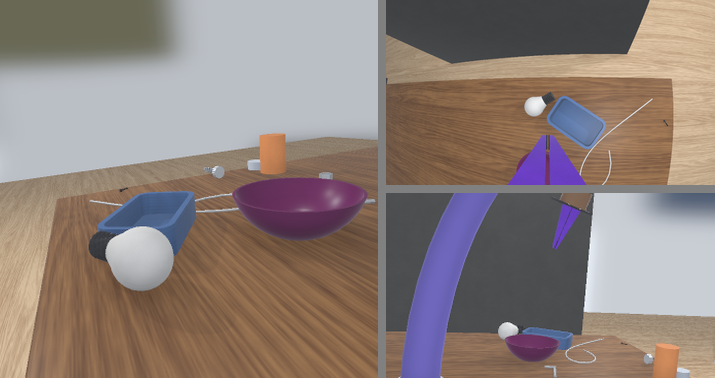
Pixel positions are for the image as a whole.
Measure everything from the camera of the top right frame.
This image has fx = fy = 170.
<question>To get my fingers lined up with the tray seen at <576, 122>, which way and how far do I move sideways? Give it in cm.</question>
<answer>Right by 7.1 cm.</answer>
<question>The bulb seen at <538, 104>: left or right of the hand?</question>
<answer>Left.</answer>
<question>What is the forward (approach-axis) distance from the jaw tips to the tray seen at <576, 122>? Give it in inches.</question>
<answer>9.9 in.</answer>
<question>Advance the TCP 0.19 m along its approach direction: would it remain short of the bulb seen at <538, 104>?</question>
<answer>Yes.</answer>
